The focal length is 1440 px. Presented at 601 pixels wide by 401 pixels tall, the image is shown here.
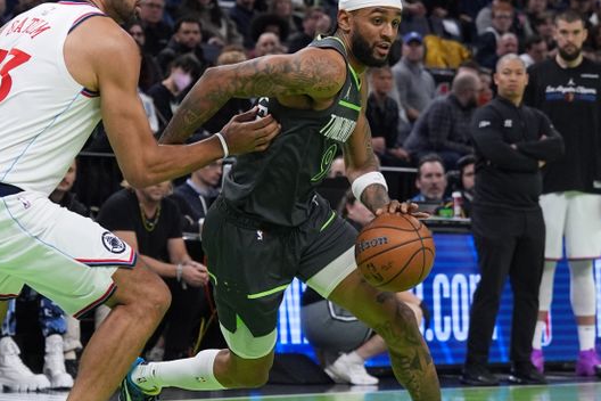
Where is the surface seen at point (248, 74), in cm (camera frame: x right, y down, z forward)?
(-21, -51, 587)

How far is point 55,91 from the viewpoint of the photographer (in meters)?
5.58

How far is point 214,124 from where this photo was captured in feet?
41.4

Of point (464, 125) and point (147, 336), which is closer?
point (147, 336)

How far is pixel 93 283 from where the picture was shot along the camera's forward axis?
548 cm

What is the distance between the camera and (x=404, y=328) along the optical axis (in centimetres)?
614

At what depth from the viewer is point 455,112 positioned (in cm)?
1468

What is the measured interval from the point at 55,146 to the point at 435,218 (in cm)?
655

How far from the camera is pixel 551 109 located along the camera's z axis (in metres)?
11.7

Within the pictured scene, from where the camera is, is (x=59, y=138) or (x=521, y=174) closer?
(x=59, y=138)

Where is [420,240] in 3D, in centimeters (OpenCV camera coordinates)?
(50, 17, 600)

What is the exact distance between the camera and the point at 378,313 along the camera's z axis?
616cm

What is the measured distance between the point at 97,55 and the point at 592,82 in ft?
22.3

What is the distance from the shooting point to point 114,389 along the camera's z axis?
5565mm

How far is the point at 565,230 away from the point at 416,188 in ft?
8.11

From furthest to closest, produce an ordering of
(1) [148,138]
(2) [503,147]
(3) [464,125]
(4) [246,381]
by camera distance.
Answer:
1. (3) [464,125]
2. (2) [503,147]
3. (4) [246,381]
4. (1) [148,138]

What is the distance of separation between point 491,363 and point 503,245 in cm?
158

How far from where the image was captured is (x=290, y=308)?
11.3 metres

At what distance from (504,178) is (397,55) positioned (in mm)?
5398

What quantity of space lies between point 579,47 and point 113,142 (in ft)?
21.9

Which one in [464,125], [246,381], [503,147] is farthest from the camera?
[464,125]

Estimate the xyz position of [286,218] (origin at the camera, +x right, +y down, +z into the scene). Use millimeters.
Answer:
(-62, 77, 6254)

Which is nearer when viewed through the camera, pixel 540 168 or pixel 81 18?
pixel 81 18
